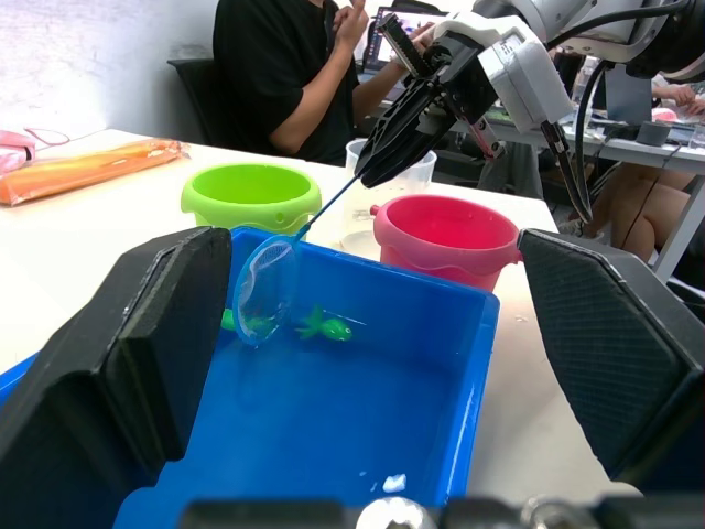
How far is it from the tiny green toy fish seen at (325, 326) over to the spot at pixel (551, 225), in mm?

400 mm

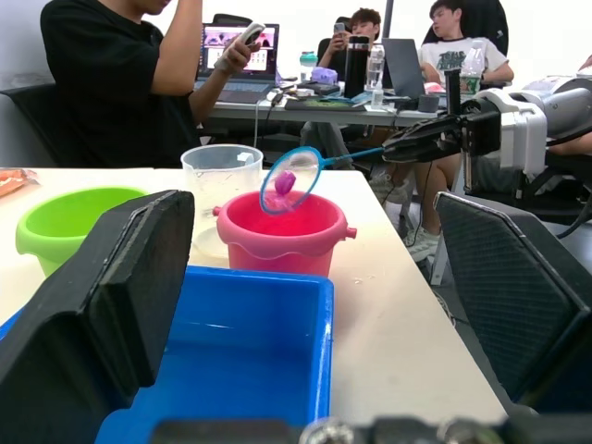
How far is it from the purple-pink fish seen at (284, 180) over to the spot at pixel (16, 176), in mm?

505 mm

